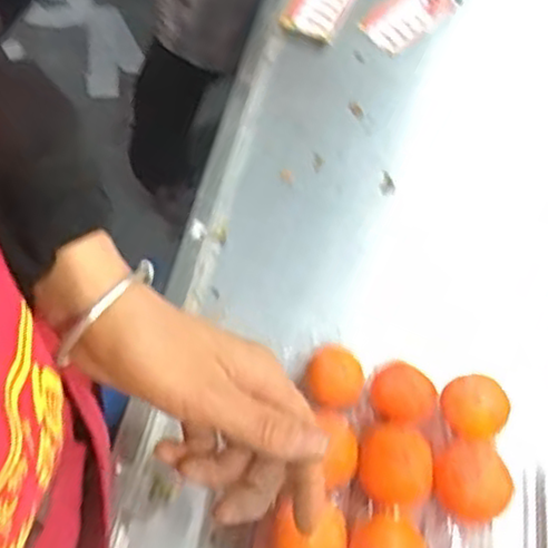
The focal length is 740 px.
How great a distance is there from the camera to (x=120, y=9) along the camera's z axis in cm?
164.2

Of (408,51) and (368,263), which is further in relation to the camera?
(408,51)

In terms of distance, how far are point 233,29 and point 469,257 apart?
1.524ft

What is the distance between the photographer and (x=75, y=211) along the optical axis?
1.150 ft

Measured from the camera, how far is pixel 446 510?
18.65 inches

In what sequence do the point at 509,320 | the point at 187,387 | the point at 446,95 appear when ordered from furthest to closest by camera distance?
the point at 446,95, the point at 509,320, the point at 187,387

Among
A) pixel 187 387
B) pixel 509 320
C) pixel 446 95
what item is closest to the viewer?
pixel 187 387

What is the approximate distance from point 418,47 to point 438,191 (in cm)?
16.2

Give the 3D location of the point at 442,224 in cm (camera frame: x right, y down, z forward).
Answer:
(14.3, -4.4, 63.9)

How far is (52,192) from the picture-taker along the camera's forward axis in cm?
34.3

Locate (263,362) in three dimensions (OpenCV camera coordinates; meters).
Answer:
(-0.006, 0.042, 0.383)

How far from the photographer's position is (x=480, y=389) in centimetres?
47.9

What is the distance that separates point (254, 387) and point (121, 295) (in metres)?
0.078

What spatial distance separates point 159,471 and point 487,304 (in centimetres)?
28.6

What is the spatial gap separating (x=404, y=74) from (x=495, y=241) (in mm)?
182

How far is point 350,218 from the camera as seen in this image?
0.639 meters

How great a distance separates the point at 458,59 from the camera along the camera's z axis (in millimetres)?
702

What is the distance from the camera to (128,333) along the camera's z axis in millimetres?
355

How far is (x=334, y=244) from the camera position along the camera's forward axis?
2.069 feet

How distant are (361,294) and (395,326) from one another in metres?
0.037

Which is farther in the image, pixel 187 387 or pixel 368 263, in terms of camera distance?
pixel 368 263

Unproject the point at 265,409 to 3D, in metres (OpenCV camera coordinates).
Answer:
(-0.005, 0.062, 0.369)
